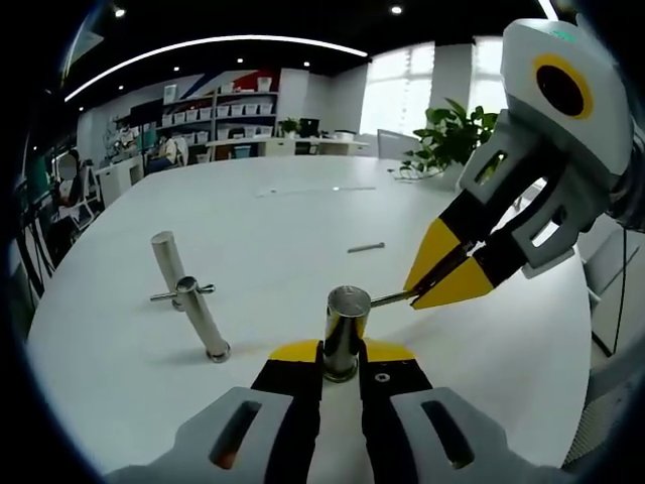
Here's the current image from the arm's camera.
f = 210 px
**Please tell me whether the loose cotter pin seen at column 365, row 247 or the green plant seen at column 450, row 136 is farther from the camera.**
The green plant, I'd say.

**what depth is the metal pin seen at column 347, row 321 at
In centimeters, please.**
9.1 cm or so.

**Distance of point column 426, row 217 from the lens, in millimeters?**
I'd estimate 384 mm.

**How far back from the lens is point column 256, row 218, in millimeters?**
It's about 308 mm away.

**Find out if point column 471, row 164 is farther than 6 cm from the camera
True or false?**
true

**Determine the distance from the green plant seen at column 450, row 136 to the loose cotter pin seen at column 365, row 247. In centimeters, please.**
About 64.6 cm, straight-line.

